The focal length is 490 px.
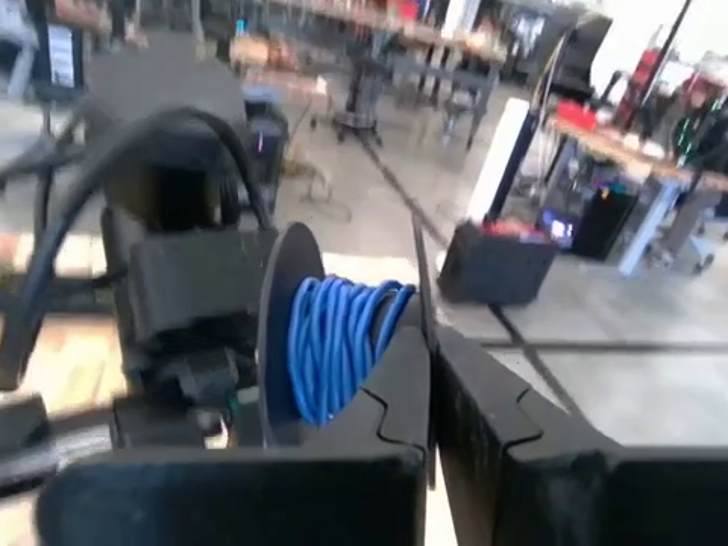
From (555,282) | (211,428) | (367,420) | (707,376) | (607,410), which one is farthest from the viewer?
(555,282)

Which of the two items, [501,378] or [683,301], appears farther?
[683,301]

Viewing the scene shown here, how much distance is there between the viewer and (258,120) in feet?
7.784

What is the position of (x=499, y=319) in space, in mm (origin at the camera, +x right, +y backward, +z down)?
(652, -2319, 220)

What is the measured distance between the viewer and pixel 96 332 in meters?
0.560

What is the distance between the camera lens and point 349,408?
0.225ft

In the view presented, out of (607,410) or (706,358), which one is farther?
(706,358)

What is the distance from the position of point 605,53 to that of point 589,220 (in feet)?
3.992

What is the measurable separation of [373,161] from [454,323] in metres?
2.086

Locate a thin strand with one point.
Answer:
(396,287)

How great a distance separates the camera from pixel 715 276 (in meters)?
3.395

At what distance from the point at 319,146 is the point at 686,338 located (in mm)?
2829

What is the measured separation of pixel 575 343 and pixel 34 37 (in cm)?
250.5

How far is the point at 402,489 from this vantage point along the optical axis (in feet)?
0.110

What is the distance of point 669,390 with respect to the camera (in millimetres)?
2111

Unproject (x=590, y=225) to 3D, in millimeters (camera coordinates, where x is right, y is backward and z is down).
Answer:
(1452, -3062, -306)

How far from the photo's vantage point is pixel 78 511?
35 mm

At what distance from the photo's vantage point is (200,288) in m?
0.209
